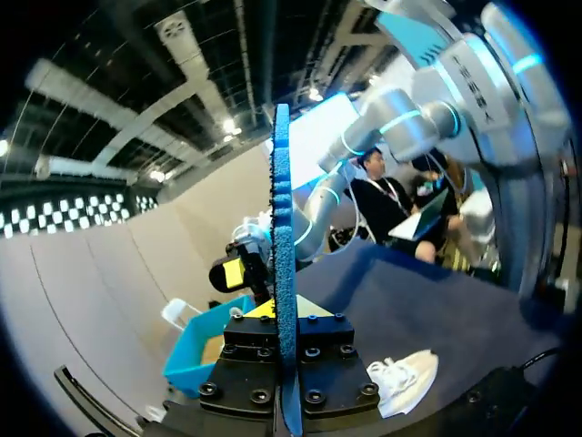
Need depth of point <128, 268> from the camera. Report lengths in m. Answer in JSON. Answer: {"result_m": 1.598}
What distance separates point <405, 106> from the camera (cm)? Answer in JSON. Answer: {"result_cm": 31.3}
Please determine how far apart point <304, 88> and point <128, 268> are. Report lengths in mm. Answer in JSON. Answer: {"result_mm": 7128}
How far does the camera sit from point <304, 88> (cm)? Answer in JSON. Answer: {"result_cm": 567.4}
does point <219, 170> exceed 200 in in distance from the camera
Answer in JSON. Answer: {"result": false}
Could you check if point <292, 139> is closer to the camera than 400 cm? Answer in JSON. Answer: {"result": true}
